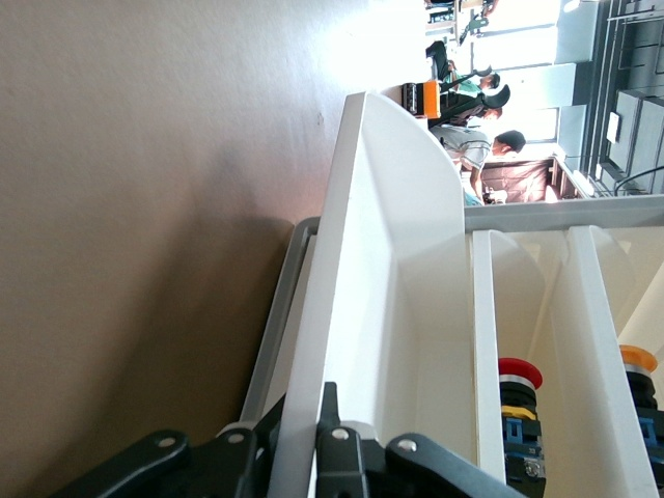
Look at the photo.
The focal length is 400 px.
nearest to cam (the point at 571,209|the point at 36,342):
The point at 36,342
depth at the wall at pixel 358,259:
25.3 cm
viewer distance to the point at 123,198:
17.4 cm
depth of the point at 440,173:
27.3 cm
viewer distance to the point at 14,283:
13.2 cm
